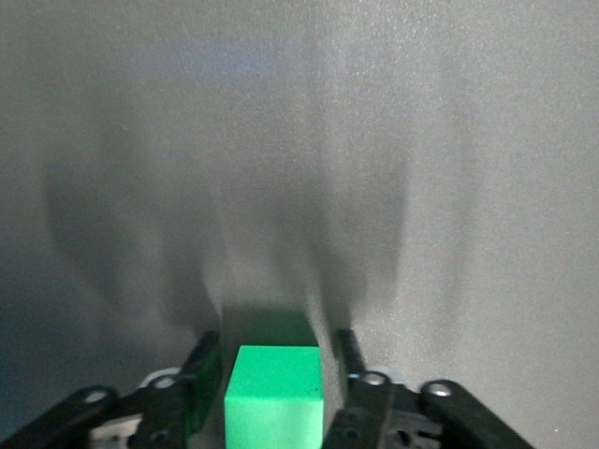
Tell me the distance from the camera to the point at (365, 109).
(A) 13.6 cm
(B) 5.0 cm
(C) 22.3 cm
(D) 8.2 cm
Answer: A
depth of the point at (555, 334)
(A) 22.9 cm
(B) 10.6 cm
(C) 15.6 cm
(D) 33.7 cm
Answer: C
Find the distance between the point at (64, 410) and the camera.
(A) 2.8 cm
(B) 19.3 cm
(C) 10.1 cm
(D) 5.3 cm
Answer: C
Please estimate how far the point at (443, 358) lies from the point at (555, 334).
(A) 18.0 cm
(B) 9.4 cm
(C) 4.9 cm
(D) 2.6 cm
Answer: C
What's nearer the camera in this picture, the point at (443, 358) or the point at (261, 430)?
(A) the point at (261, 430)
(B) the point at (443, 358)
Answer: A
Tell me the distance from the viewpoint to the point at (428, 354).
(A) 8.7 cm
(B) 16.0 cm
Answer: B
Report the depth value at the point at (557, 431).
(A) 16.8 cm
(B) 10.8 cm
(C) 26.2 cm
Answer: A
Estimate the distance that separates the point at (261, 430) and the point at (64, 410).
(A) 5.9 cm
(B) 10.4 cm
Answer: A
